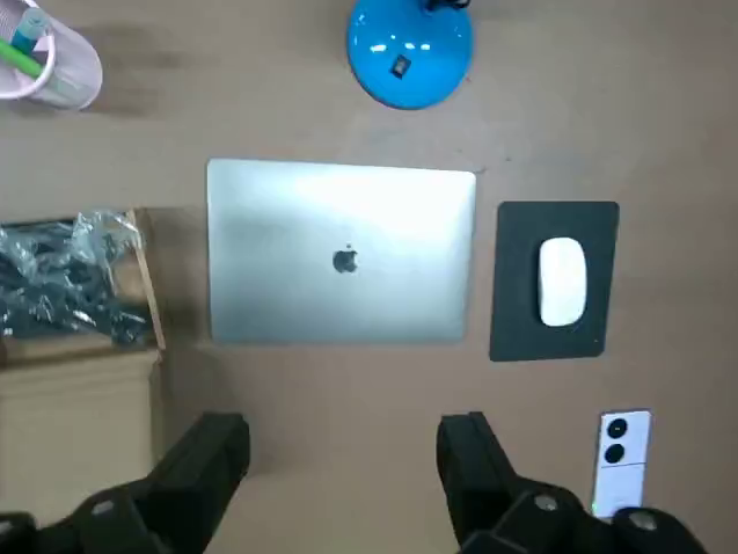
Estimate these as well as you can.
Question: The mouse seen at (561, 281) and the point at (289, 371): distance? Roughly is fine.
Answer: approximately 352 mm

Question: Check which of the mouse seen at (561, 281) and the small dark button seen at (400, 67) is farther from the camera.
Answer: the mouse

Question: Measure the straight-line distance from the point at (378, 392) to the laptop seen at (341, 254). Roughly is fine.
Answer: approximately 185 mm

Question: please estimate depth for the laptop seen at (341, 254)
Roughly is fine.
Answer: approximately 526 mm

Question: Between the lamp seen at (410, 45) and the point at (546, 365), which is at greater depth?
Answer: the point at (546, 365)

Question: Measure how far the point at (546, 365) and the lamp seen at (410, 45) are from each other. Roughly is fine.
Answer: approximately 431 mm

